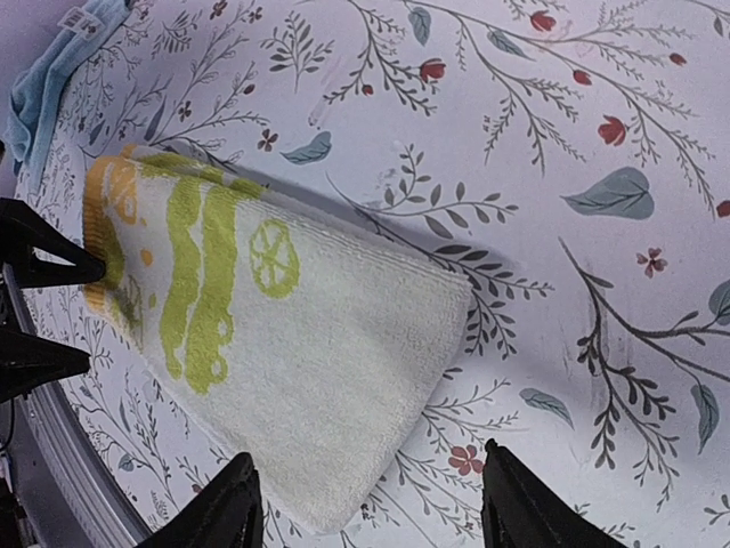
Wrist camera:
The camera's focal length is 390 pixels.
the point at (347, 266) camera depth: 14.3 cm
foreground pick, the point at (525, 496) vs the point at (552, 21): The point at (525, 496)
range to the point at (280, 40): 18.5 cm
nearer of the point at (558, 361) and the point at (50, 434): The point at (558, 361)
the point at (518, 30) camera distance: 13.1 cm
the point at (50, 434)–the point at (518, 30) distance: 57.1 cm
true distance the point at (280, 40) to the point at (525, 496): 22.5 cm
